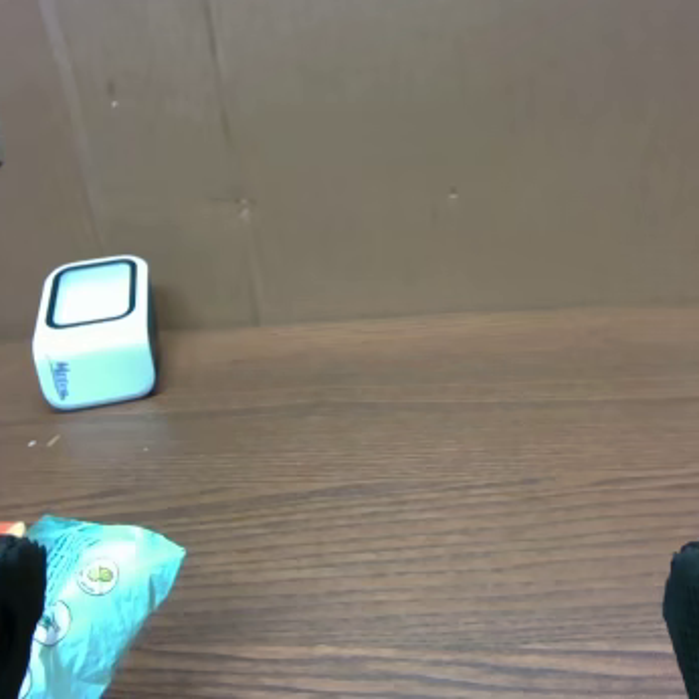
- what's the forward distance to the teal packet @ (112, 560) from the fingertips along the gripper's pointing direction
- Around 0.086 meters to go.
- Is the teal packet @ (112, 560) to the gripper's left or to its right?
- Confirmed: left.
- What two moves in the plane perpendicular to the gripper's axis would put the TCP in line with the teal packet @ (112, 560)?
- Move 0.078 meters left and 0.081 meters down.
